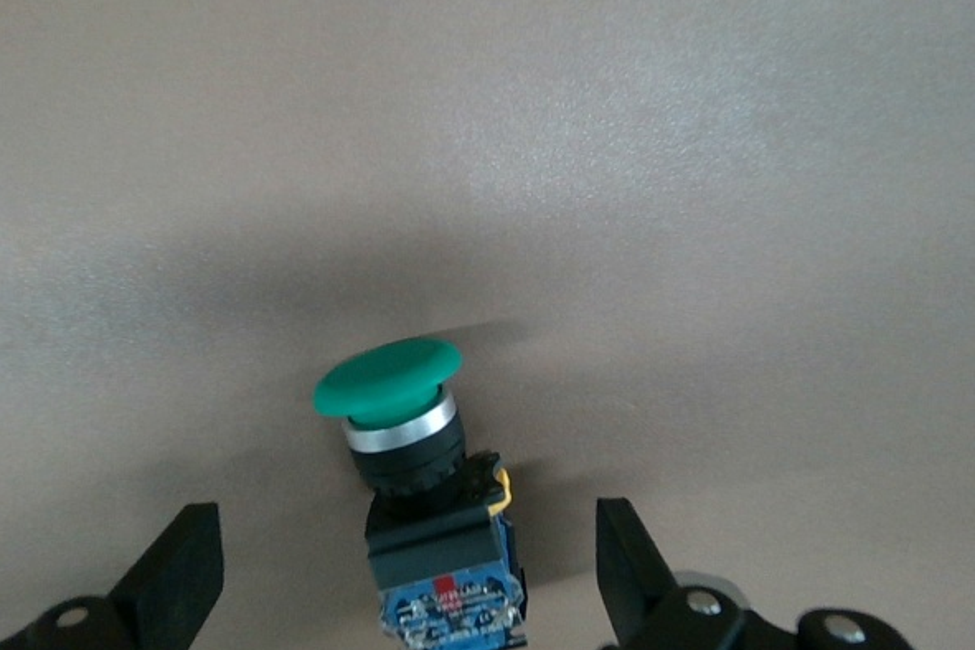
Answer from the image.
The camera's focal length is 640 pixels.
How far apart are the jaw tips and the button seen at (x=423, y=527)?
0.5 centimetres.
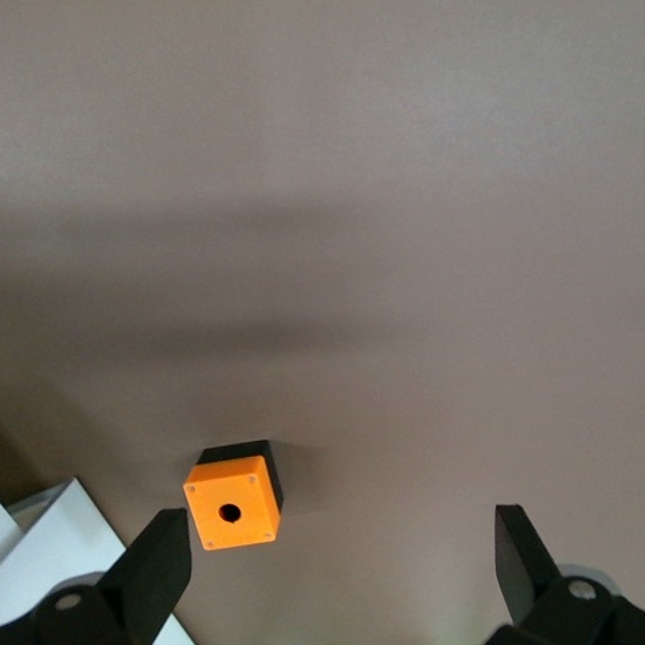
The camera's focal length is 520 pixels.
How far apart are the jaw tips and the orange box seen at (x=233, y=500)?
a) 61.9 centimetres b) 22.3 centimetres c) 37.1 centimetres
c)
